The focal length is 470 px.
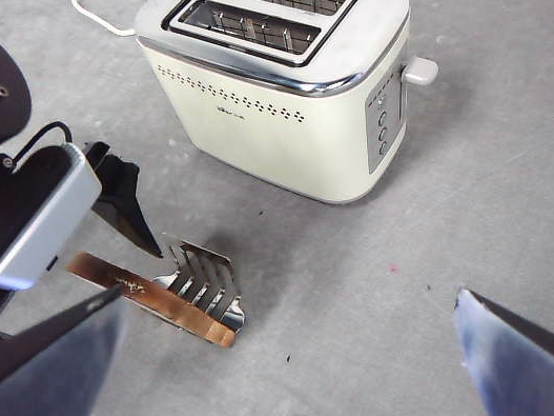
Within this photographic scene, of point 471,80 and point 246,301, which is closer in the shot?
point 246,301

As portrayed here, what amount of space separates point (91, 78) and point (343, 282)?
0.493 m

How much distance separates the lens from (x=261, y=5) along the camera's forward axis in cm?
42.3

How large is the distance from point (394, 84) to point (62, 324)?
0.374 meters

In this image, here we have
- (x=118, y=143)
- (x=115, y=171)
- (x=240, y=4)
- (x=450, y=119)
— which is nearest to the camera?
(x=115, y=171)

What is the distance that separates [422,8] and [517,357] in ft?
2.129

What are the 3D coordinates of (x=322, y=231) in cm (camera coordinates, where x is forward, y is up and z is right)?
(49.7, -2.4, 4.8)

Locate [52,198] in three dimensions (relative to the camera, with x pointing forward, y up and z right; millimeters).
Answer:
(249, 5, -115)

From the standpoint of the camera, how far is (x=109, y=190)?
346 millimetres

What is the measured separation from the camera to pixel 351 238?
486 mm

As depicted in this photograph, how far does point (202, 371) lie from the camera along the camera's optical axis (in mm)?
444

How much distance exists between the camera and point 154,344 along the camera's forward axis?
46.8 cm

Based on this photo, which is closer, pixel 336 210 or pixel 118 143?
pixel 336 210

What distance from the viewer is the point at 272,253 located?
0.495 m

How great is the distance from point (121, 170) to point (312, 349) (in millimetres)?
230

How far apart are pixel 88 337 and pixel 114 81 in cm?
65.4

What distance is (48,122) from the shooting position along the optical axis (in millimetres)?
673

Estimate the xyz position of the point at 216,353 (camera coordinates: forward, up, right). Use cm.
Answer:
(45.0, -13.7, -5.7)

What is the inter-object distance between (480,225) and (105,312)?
16.81 inches

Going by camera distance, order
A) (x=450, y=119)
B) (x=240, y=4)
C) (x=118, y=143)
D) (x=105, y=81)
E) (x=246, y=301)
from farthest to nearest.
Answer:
1. (x=105, y=81)
2. (x=118, y=143)
3. (x=450, y=119)
4. (x=246, y=301)
5. (x=240, y=4)

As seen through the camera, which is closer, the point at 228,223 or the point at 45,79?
the point at 228,223

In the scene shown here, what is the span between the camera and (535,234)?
449 millimetres

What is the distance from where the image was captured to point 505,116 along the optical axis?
52.9cm
